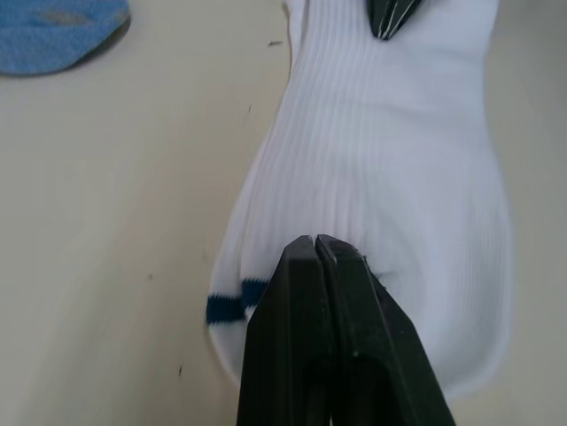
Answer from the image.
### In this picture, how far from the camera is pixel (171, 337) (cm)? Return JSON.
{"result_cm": 10.7}

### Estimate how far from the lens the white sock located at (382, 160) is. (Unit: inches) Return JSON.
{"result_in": 4.8}

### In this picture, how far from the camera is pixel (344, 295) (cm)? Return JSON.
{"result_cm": 6.4}

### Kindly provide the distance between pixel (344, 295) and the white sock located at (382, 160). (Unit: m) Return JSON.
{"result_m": 0.070}

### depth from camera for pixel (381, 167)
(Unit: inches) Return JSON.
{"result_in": 4.7}

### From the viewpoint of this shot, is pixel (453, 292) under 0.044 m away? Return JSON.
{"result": false}

